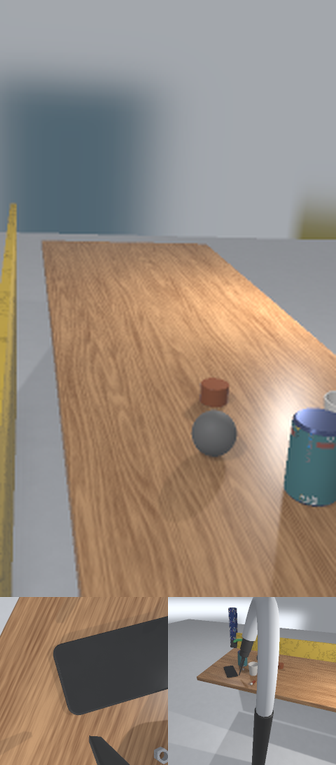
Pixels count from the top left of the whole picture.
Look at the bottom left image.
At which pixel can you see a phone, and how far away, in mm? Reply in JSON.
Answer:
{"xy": [129, 663], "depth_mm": 224}

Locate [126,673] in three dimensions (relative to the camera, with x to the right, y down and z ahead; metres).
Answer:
(0.042, -0.008, 0.222)

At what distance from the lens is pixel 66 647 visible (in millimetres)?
213

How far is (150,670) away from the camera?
0.227 metres

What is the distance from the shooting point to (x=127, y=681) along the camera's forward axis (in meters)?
0.222

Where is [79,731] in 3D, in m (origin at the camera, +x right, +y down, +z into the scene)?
(-0.005, 0.050, 0.217)

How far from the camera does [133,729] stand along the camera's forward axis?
0.745ft

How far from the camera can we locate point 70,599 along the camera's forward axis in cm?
22.6

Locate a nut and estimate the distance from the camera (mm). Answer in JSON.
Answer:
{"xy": [165, 757], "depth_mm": 227}

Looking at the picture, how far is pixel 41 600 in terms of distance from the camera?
0.722 feet

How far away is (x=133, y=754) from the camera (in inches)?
8.85

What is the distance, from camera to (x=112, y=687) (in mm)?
218
